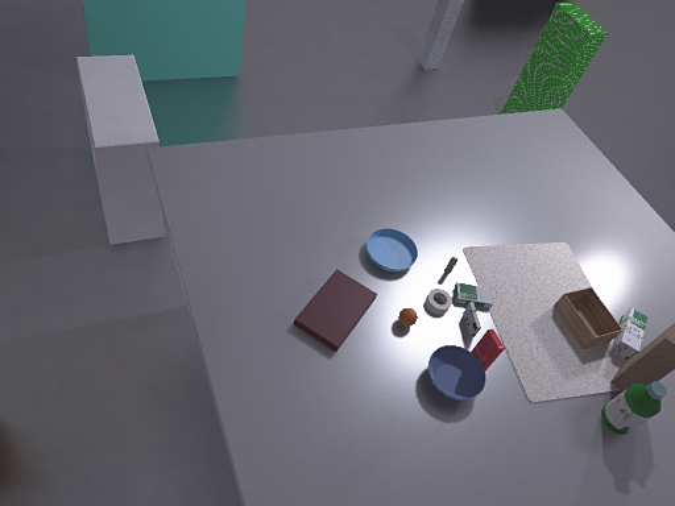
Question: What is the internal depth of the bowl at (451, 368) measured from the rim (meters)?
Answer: 0.031 m

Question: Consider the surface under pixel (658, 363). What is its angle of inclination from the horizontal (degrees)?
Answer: 90 degrees

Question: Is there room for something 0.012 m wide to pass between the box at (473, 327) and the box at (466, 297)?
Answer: Yep

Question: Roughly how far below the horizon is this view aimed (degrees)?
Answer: 49 degrees

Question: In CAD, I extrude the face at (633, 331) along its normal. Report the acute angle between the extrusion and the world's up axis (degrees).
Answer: 1 degree

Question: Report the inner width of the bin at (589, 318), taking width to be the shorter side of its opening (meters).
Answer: 0.078 m

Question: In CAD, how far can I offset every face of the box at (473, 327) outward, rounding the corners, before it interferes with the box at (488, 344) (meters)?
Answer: 0.040 m

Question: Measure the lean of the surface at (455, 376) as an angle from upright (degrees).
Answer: 90 degrees

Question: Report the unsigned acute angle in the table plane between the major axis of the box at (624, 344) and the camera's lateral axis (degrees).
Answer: 58 degrees

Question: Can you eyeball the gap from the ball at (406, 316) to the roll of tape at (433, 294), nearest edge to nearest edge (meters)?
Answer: 0.049 m

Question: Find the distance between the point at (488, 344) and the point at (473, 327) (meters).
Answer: 0.090 m

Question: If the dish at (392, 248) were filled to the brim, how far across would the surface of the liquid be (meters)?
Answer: 0.117 m

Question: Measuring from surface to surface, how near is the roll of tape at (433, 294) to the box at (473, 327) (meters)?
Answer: 0.031 m

